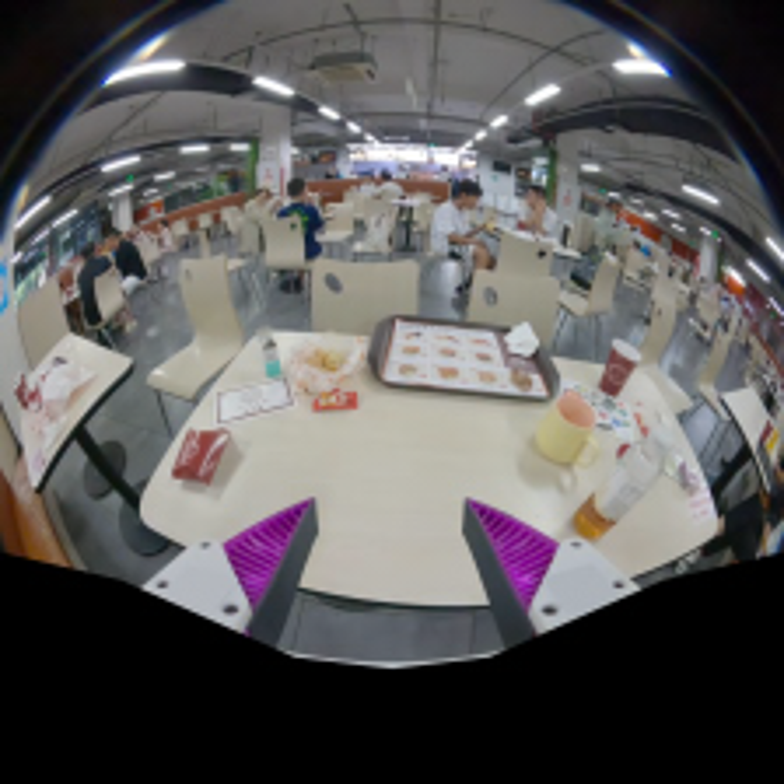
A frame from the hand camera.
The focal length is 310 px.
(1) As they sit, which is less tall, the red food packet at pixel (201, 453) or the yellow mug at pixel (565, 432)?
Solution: The red food packet.
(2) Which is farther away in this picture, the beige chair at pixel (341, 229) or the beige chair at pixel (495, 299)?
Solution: The beige chair at pixel (341, 229).
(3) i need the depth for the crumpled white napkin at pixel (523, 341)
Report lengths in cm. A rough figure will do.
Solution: 74 centimeters.
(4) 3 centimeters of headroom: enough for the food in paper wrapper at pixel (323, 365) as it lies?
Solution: No.
